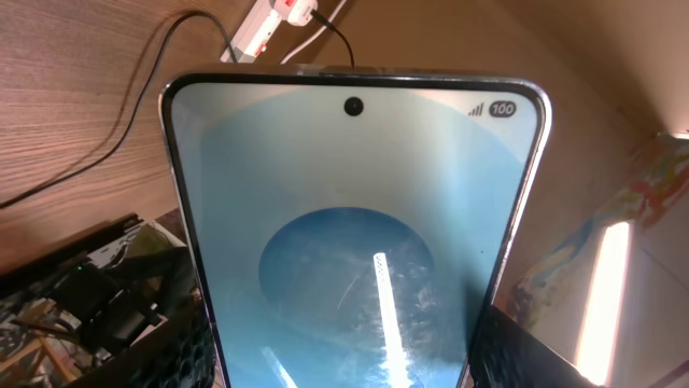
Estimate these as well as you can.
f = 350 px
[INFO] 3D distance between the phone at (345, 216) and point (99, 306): 0.53 meters
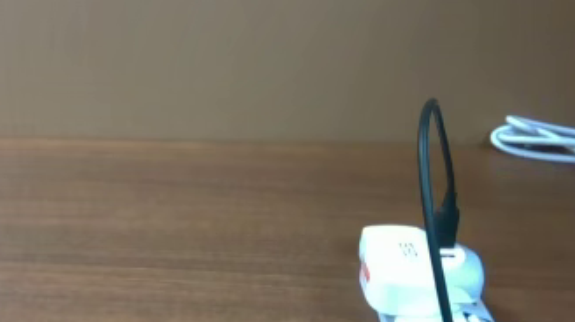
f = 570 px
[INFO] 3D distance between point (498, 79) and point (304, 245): 0.32 meters
